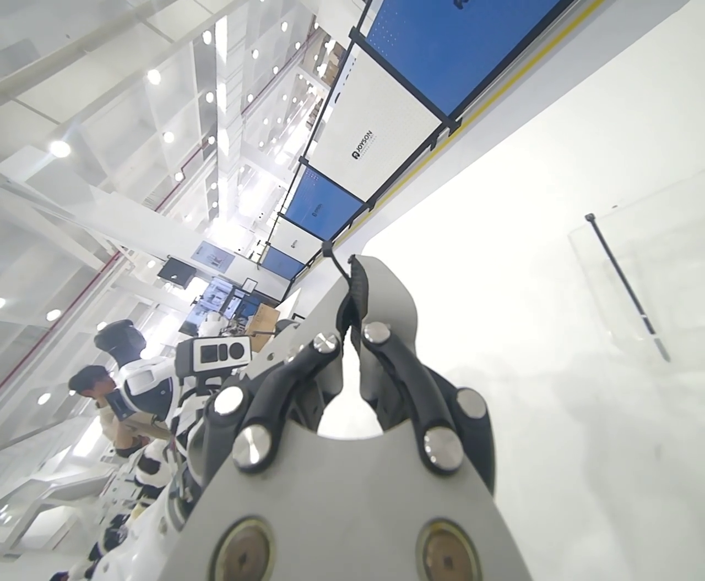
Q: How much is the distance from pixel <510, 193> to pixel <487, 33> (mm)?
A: approximately 2119mm
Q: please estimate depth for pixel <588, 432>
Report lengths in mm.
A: approximately 157mm
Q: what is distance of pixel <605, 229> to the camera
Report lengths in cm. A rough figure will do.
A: approximately 21cm
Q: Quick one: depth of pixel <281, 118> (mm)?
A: approximately 6014mm
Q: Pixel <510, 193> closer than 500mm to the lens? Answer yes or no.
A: yes
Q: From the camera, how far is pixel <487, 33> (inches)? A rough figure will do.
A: approximately 65in
